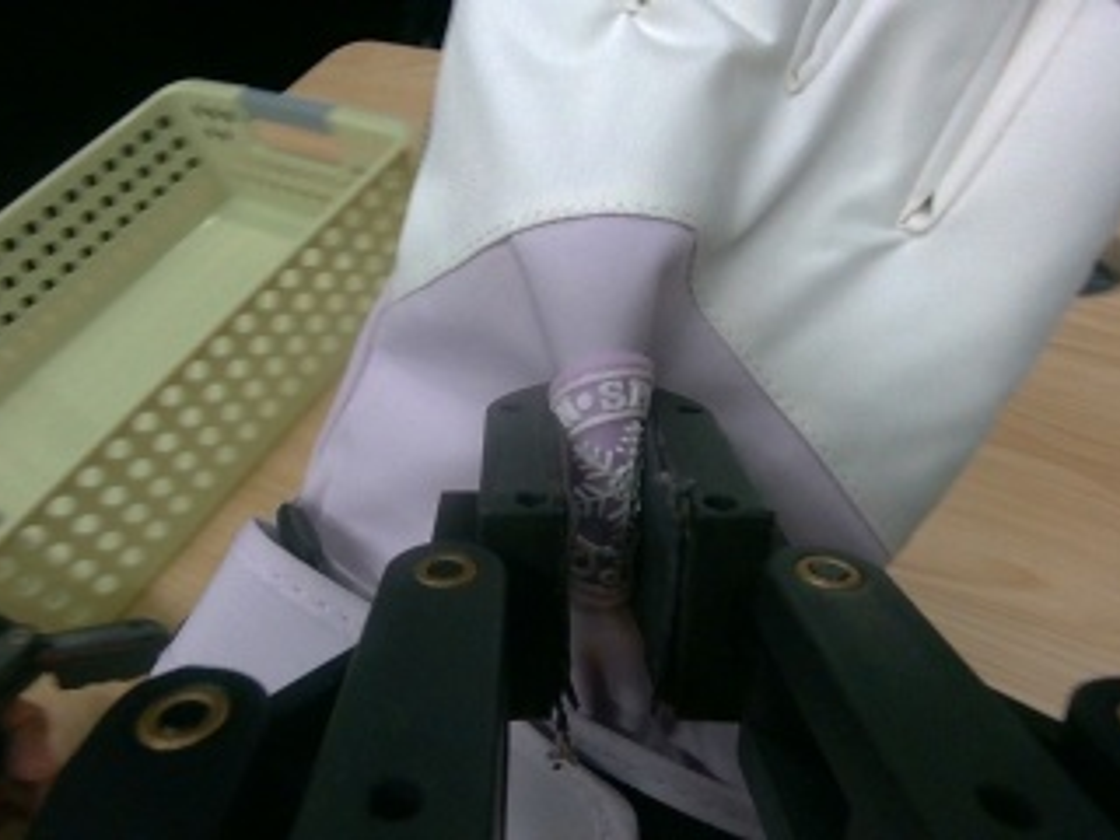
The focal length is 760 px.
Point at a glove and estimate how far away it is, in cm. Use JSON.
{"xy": [768, 201], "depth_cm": 10.5}
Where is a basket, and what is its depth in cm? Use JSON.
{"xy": [36, 414], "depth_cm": 43.7}
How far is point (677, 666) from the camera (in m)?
0.08
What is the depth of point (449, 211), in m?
0.11
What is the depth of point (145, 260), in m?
0.49
